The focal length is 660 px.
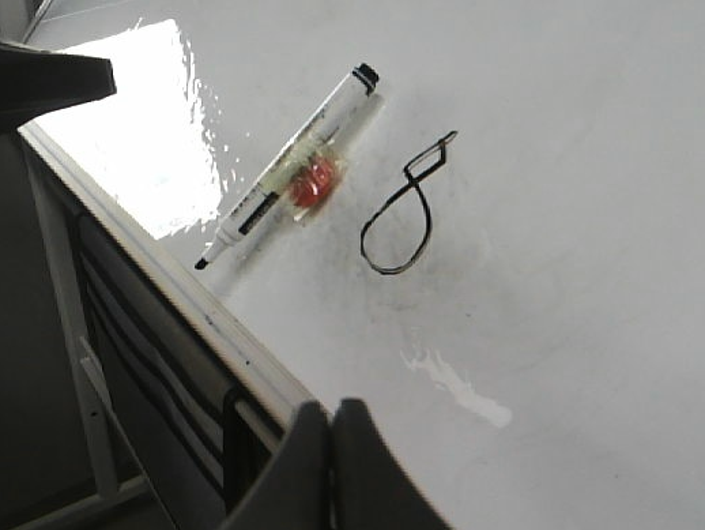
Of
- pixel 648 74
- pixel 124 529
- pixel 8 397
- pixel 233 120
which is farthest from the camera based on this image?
pixel 124 529

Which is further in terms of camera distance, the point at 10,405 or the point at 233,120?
the point at 10,405

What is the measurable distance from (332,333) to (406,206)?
6.9 cm

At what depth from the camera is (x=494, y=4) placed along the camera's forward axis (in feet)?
1.073

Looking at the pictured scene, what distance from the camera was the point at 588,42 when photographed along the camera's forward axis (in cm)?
28.3

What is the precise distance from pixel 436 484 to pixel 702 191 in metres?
0.138

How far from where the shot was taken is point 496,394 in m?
0.249

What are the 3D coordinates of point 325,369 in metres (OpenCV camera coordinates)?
(-0.012, 0.048, 0.305)

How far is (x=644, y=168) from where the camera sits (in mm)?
247

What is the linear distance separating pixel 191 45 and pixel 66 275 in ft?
2.043

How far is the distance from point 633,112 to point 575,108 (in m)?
0.024

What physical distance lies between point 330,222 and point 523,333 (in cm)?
12.8

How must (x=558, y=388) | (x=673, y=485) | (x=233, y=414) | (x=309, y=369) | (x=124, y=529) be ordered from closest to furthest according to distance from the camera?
(x=673, y=485)
(x=558, y=388)
(x=309, y=369)
(x=233, y=414)
(x=124, y=529)

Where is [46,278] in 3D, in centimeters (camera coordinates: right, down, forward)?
(-48.9, 2.2, 105.6)

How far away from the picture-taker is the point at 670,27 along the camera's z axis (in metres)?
0.262

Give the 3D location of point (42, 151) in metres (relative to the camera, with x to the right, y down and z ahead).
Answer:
(-0.304, -0.111, 0.648)

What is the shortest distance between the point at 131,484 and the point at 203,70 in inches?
43.46

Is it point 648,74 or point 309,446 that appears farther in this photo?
point 648,74

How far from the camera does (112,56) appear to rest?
0.635 meters

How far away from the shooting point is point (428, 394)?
0.873ft

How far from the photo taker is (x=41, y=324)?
3.570 ft

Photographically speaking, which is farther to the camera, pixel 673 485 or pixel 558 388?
pixel 558 388

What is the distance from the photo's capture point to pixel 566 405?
0.757 ft
